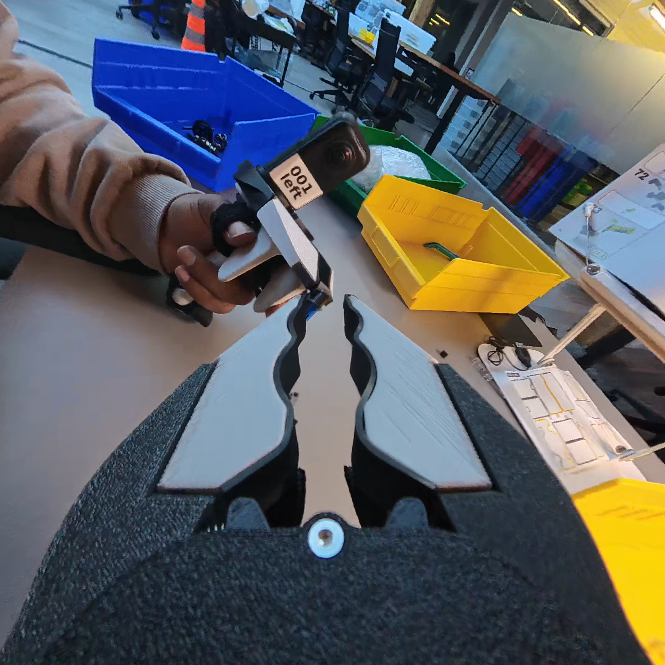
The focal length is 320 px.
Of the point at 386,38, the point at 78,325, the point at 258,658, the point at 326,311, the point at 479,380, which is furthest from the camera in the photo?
the point at 386,38

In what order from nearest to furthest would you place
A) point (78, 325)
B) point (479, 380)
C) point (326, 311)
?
point (78, 325) → point (326, 311) → point (479, 380)

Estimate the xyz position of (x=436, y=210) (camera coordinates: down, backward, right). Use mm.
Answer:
(-224, -588, 191)

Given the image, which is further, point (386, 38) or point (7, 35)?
point (386, 38)

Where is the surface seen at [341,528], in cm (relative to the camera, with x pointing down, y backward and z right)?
(3.2, -5.3, 0.2)

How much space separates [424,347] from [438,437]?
0.360m

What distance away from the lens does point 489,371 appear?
42.9 cm

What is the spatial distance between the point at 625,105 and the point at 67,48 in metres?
5.140

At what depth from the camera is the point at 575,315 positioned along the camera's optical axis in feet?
8.967

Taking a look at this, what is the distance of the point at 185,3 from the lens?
2.316 meters

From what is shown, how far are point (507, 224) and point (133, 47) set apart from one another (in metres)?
0.662

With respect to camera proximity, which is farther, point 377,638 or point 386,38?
point 386,38

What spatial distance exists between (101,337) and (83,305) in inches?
1.49

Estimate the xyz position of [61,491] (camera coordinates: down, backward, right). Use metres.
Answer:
(0.093, -0.186, -0.158)

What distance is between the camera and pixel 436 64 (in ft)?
9.122

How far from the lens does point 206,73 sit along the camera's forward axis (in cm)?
56.9

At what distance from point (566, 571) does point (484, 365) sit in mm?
423

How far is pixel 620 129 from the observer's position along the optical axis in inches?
135.98

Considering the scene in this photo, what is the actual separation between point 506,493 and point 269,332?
7.8 centimetres

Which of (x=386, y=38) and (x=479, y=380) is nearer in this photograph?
(x=479, y=380)

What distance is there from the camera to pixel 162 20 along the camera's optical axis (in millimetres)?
3194

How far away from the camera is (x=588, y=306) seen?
3.033 metres

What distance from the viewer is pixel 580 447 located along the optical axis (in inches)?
15.23
